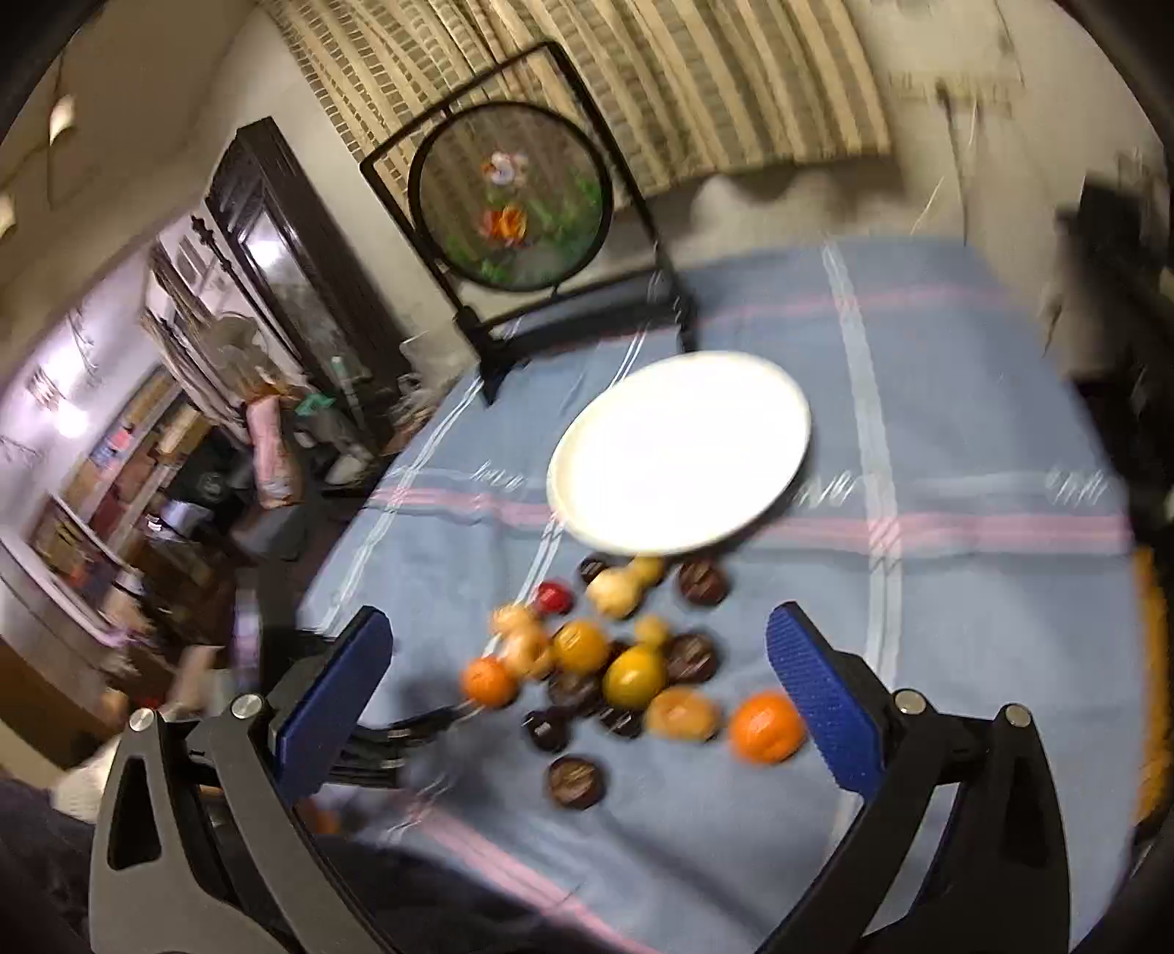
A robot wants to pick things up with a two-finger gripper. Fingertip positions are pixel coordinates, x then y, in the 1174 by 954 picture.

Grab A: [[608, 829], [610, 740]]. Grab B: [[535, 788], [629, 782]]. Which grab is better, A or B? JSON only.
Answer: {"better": "B", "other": "slips"}

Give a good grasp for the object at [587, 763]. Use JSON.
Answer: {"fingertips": [[570, 823], [589, 743]]}

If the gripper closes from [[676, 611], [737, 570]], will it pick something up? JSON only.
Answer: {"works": true}

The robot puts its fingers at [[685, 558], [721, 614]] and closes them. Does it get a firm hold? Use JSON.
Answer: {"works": false, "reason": "blocked"}

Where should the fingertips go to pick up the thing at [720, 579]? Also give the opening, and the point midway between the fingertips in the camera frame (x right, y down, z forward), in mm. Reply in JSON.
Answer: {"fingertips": [[660, 589], [745, 572]], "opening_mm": 68, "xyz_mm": [92, 78, 330]}

